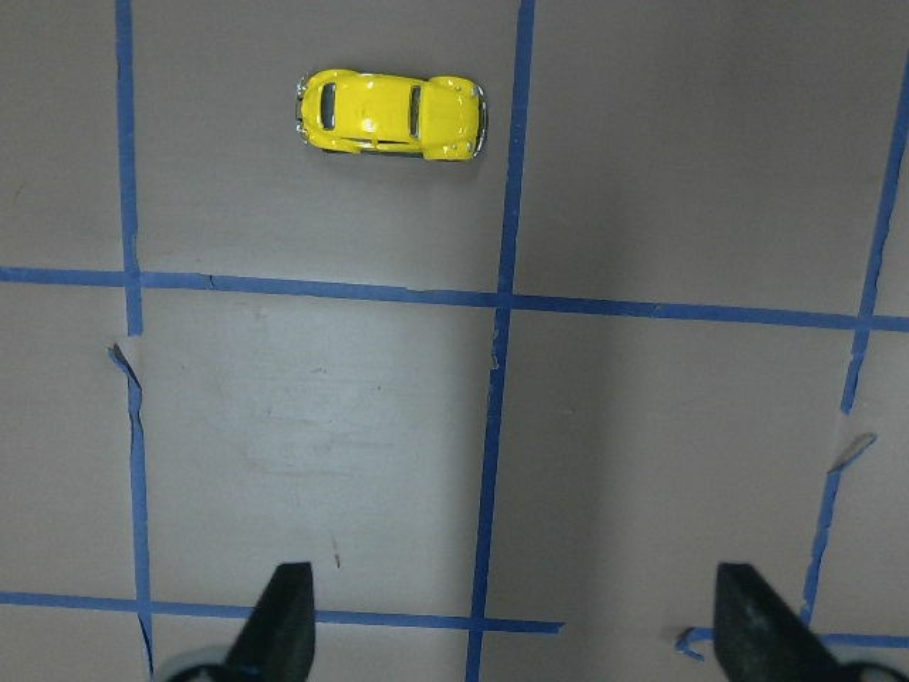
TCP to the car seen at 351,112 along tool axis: 9 inches
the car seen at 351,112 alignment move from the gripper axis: 3 inches left, 6 inches up
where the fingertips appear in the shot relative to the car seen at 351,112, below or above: below
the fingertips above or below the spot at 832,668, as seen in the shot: above
